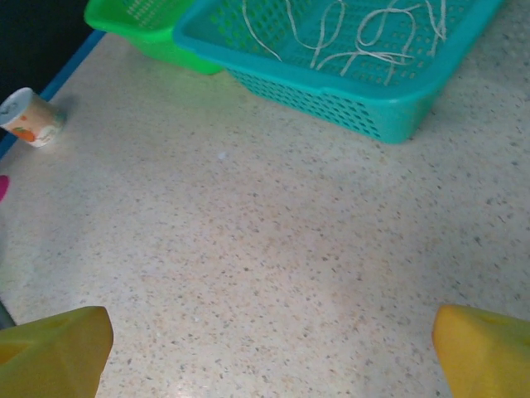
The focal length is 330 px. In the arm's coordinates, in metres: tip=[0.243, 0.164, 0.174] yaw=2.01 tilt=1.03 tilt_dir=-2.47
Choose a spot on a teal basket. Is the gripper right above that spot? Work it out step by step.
Teal basket: at (406, 95)
Where the gripper would land: (357, 361)
Gap right in the picture: about 0.060 m
Gap up in the picture: about 0.124 m
Picture right, in the arm's axes = (cos(yaw), sin(yaw)) = (cos(2.01), sin(2.01)) = (-0.425, 0.905)
Picture up, in the arm's axes = (-sin(yaw), cos(yaw)) = (-0.905, -0.425)
Move = gap right * picture right + gap up * picture up = 0.060 * (-0.425, 0.905) + 0.124 * (-0.905, -0.425) = (-0.138, 0.002) m
Goal = tip + move = (0.243, 0.164) + (-0.138, 0.002) = (0.105, 0.166) m
Distance to move = sqrt((-0.138)^2 + 0.002^2) = 0.138 m
Lined up (within 0.02 m)? 0.138 >= 0.02, so no
